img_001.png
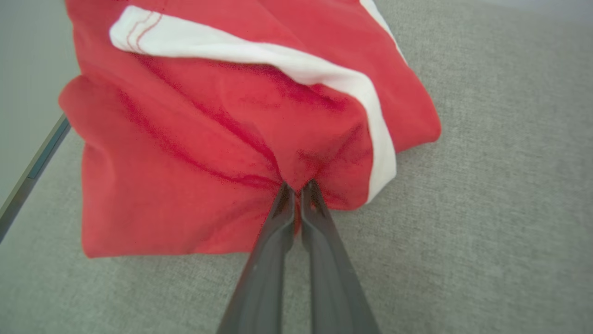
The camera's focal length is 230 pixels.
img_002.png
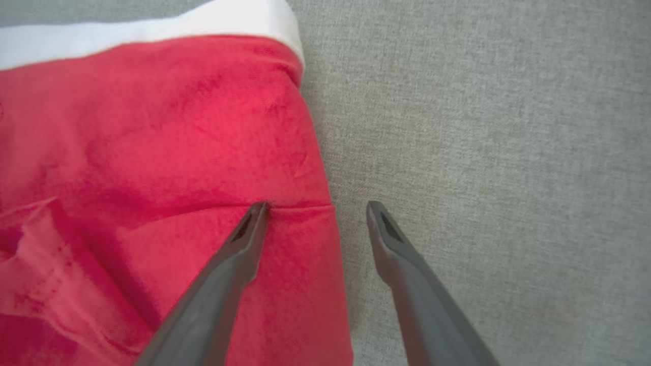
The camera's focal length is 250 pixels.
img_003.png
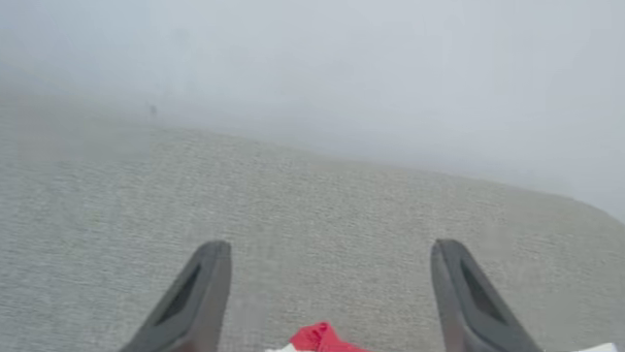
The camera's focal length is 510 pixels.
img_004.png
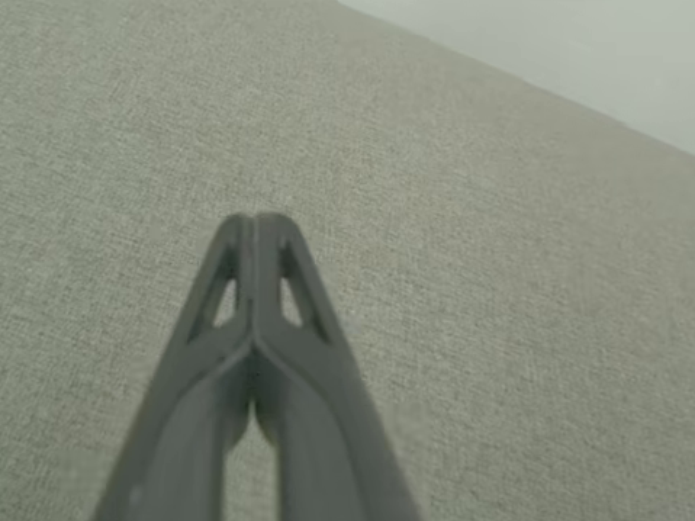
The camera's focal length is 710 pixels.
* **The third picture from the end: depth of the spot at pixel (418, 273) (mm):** 67
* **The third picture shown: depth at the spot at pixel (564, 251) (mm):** 364
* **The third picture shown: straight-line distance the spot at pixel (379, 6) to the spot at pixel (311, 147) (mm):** 167
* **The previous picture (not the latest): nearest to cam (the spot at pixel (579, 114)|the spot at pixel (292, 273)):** spot at pixel (292, 273)
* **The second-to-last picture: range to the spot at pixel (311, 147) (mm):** 543
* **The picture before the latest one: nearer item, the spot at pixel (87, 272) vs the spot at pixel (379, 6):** spot at pixel (87, 272)
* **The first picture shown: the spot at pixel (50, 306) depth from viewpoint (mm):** 116
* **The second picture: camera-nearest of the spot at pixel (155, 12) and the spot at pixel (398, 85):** spot at pixel (398, 85)
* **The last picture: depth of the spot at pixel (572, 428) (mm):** 257
